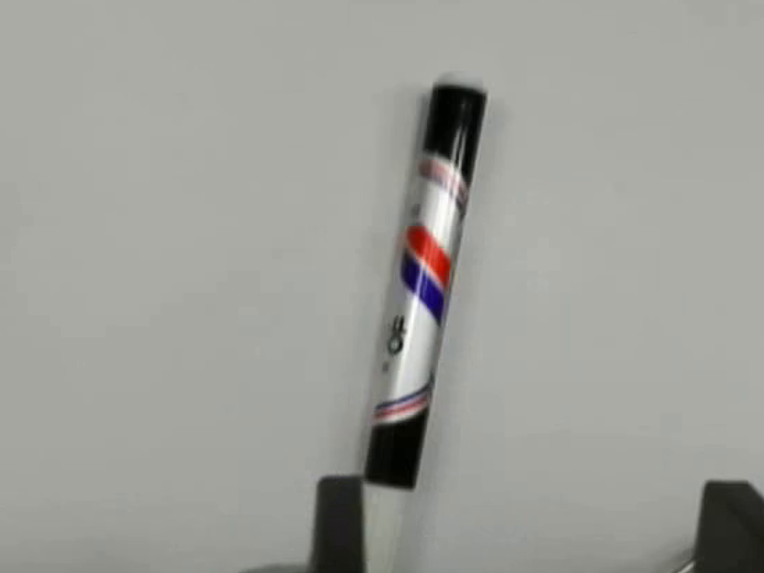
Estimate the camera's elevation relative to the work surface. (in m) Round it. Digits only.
0.29
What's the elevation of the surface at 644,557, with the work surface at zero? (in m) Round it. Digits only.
0.00
